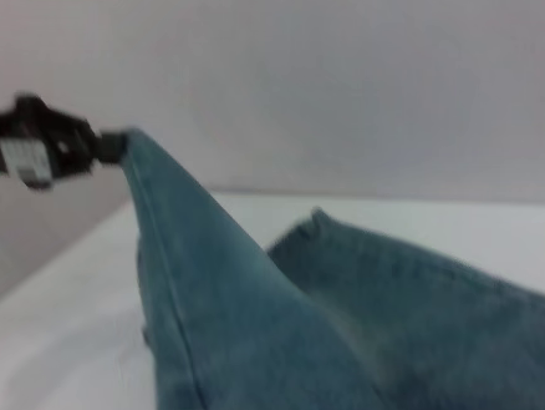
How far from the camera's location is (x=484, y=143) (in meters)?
0.51

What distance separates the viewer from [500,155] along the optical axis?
50.3cm

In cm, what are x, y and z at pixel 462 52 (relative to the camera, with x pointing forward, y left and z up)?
(47.0, -11.8, 9.5)

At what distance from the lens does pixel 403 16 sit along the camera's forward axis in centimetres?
48.2

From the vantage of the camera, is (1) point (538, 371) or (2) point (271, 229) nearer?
(1) point (538, 371)

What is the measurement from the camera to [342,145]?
23.93 inches

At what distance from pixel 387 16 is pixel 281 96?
15.1 centimetres

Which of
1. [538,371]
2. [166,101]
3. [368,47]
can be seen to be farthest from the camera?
[166,101]

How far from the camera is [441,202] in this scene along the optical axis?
0.57m

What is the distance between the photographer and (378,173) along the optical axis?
60.2 centimetres

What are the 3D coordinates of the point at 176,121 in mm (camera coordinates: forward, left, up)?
(764, 98, 85)

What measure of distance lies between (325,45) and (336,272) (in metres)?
0.16

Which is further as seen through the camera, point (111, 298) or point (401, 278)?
point (111, 298)

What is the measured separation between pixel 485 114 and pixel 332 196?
0.20m

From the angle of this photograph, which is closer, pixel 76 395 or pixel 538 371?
pixel 538 371

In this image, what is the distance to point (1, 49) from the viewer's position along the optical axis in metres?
0.93

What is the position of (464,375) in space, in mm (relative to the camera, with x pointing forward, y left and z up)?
(387, -99, -88)

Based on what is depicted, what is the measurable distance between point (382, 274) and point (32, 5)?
1.693 feet

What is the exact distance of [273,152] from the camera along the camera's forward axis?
68.5 centimetres

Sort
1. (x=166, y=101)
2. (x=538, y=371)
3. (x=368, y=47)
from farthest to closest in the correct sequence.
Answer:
(x=166, y=101)
(x=368, y=47)
(x=538, y=371)

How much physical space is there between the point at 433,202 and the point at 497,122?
0.10 meters

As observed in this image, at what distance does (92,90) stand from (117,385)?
1.330ft

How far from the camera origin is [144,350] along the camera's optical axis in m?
0.56
